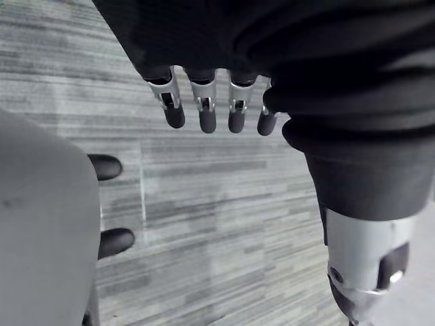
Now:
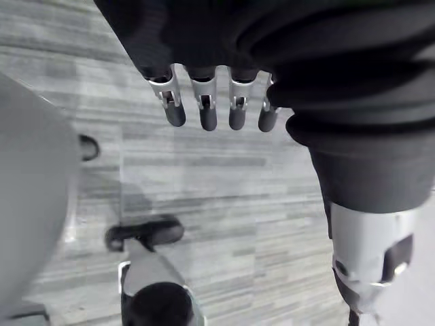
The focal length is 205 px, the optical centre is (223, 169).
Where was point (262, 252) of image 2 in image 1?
[270, 247]
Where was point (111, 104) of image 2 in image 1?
[130, 123]
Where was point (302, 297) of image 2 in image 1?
[308, 285]
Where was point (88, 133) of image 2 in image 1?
[110, 151]
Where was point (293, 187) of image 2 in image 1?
[292, 184]
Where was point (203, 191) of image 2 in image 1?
[215, 195]
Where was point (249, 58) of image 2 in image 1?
on the gripper
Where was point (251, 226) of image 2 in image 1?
[258, 223]
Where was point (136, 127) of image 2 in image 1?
[152, 142]
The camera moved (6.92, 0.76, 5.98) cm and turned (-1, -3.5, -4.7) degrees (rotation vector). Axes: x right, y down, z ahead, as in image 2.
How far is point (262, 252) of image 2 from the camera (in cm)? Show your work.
Same point in image 1: (270, 247)
Lens distortion: small
Without the rotation = (270, 247) rotated by (1, 3.5, 4.7) degrees = (276, 248)
Parallax in x = 276 - 262 = 14 px
Pixels from centre = 276 - 223 = 53 px
Depth = (focal length * move right - pixels from centre * move ahead) / parallax = (205 * 6.92 - 53 * 5.98) / 14 = (1418.6 - 316.94) / 14 = 1101.66 / 14 = 78.7 cm
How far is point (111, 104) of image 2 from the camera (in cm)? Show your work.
Same point in image 1: (130, 123)
Lens distortion: small
Without the rotation = (130, 123) rotated by (1, 3.5, 4.7) degrees = (148, 114)
Parallax in x = 148 - 111 = 37 px
Pixels from centre = 148 - 223 = -75 px
Depth = (focal length * move right - pixels from centre * move ahead) / parallax = (205 * 6.92 - (-75) * 5.98) / 37 = (1418.6 - (-448.5)) / 37 = 1867.1 / 37 = 50.5 cm
